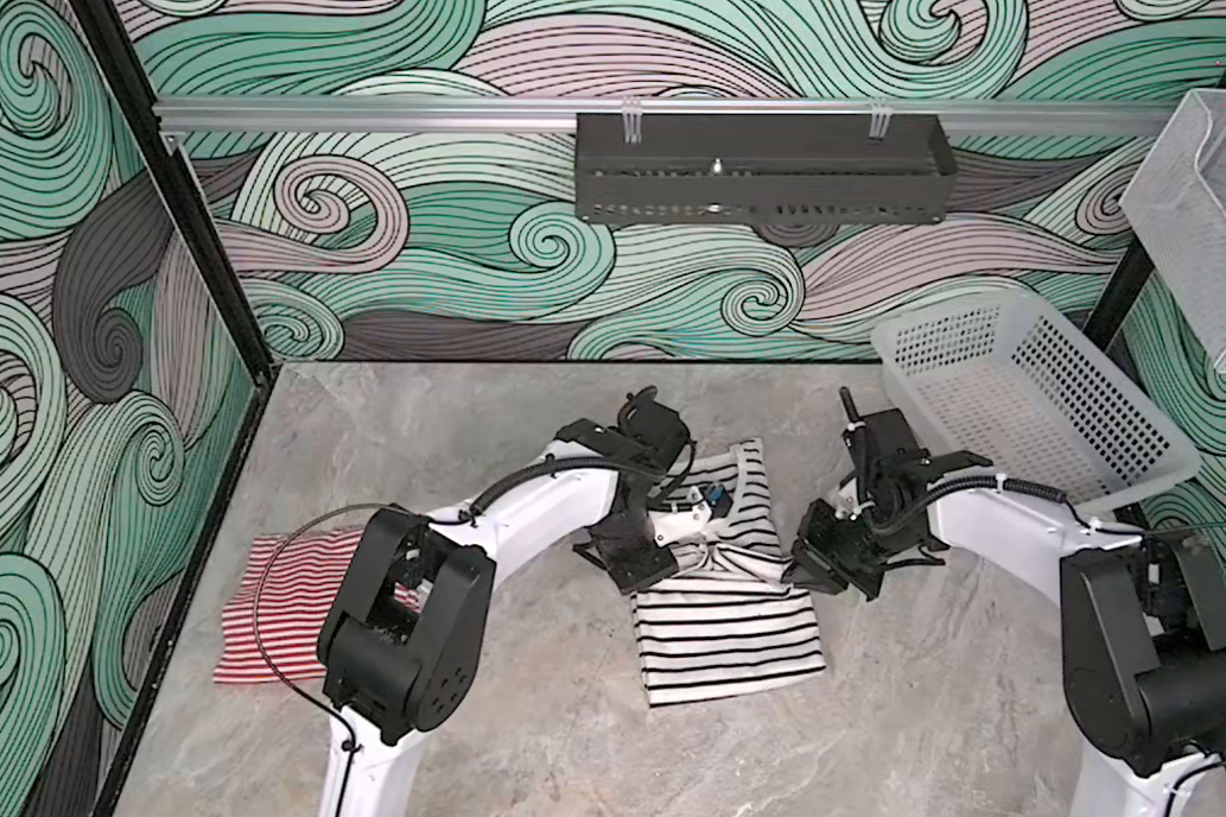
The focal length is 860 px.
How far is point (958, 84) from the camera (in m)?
0.961
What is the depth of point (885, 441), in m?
0.812
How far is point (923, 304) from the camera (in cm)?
120.6
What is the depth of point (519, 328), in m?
1.236
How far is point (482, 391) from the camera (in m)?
1.208
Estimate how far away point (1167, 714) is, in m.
0.511
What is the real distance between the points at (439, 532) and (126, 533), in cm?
58.7
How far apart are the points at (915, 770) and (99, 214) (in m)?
1.023
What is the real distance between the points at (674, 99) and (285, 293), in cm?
59.8
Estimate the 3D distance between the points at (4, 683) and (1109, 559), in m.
0.908
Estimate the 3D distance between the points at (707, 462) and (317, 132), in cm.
61.9
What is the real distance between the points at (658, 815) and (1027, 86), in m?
0.873
